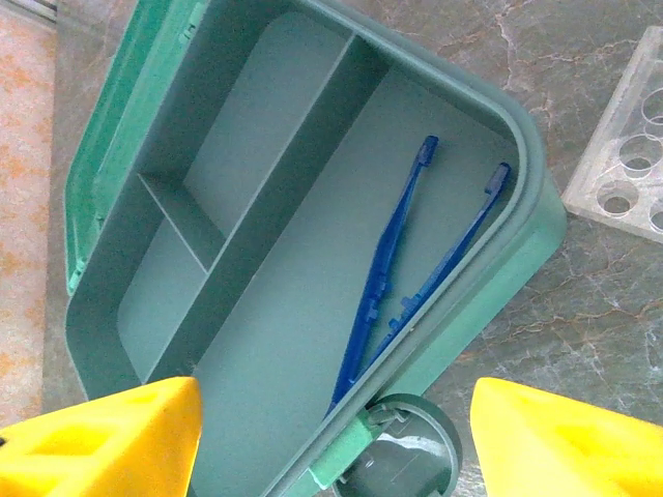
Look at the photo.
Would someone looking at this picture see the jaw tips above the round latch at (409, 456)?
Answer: Yes.
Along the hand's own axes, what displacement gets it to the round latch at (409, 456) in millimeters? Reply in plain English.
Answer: 24 mm right, 47 mm down and 19 mm forward to reach the round latch at (409, 456).
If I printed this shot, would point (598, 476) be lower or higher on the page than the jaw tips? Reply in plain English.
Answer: Point (598, 476) is lower in the shot.
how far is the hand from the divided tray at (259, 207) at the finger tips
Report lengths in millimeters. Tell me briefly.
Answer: About 84 mm from the divided tray at (259, 207).
